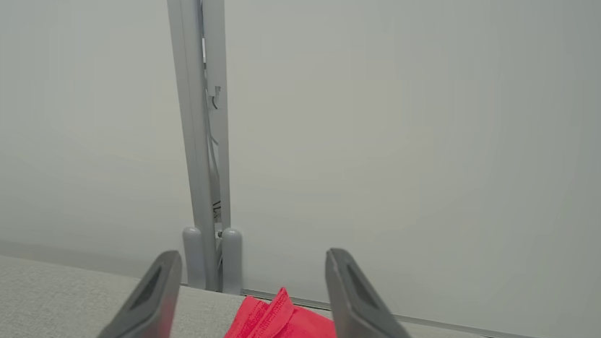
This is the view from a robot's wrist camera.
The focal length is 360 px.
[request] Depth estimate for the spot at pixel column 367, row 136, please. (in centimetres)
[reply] 54.2 cm
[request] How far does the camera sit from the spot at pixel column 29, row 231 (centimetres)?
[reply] 67.2 cm
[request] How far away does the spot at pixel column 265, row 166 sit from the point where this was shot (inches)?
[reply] 22.7 in
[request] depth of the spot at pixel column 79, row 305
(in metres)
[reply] 0.317 m
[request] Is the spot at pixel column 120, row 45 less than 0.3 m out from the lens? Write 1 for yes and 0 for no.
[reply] 0
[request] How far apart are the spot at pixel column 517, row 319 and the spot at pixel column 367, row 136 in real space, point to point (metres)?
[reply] 0.426 m
